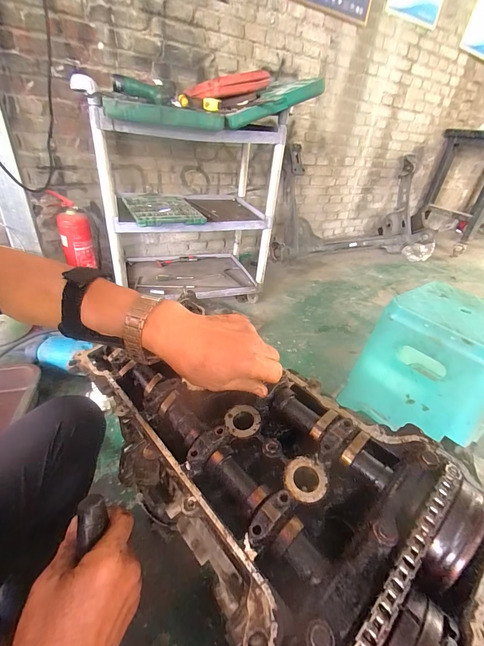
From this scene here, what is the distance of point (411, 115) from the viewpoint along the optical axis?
204.9 centimetres

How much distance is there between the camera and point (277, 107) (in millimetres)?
994

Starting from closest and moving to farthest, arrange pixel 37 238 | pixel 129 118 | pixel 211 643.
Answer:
pixel 211 643
pixel 129 118
pixel 37 238

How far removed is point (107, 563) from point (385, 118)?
2.56 m

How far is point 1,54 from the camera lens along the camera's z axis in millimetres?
1002

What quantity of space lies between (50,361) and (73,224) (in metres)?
0.76

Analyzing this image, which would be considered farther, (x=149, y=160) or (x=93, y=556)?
(x=149, y=160)

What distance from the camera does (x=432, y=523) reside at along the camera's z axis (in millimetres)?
206

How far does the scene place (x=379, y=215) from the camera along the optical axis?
7.894 ft

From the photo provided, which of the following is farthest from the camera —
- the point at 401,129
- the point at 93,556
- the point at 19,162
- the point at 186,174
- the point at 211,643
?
the point at 401,129

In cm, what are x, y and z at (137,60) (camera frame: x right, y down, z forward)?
(-42.8, -107.2, 120.0)

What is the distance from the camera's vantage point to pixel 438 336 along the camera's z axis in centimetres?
67.8

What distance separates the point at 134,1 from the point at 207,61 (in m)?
0.33

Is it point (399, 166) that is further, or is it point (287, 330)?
point (399, 166)

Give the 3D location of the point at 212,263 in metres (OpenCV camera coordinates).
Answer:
(-0.166, -0.334, 1.644)

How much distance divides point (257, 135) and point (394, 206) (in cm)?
170.5

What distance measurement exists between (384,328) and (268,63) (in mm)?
1494

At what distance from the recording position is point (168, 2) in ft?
3.78

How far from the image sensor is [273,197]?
1249 millimetres

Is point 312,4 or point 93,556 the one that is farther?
point 312,4

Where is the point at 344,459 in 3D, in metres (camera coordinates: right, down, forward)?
(0.097, 0.130, 0.280)

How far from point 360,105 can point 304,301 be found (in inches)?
51.64

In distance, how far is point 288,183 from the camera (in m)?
1.80
